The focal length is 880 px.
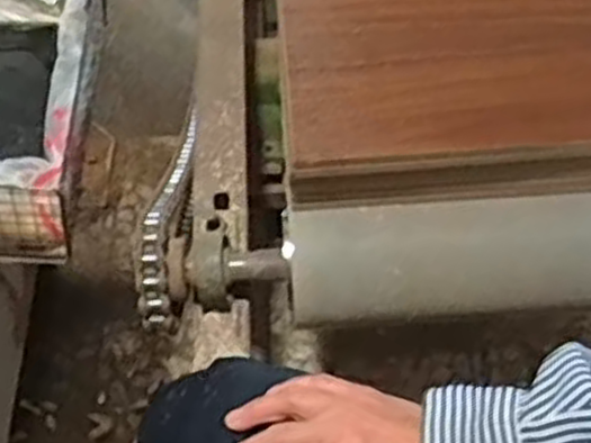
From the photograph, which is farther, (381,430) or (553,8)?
(553,8)

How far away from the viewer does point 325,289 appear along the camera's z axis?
2.348 feet

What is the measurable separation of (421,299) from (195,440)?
22.9 cm

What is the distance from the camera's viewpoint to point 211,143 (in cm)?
89.0

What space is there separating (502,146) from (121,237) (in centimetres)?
104.0

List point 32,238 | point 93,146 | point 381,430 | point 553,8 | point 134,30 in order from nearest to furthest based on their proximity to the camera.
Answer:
1. point 381,430
2. point 32,238
3. point 553,8
4. point 93,146
5. point 134,30

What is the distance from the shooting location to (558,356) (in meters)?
0.536

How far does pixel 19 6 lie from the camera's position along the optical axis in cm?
76.1

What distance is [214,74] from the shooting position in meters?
0.930

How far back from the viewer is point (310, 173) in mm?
694

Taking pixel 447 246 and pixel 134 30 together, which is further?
pixel 134 30

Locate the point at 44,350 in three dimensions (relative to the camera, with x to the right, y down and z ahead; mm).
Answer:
(-398, 204, 1403)

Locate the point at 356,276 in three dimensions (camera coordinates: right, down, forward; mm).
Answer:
(50, 44, 717)

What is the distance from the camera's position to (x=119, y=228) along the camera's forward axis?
5.287ft

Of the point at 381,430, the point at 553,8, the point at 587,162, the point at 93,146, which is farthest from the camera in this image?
the point at 93,146

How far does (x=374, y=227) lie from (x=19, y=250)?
281mm

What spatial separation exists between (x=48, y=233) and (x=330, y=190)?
0.743 ft

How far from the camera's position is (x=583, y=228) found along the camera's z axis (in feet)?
2.443

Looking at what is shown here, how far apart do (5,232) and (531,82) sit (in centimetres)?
44.1

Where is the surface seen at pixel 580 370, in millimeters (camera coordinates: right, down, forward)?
(170, 89, 522)

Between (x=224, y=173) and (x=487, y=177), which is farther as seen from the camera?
(x=224, y=173)

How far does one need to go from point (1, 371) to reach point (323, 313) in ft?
2.210

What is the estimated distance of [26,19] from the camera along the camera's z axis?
76.4cm
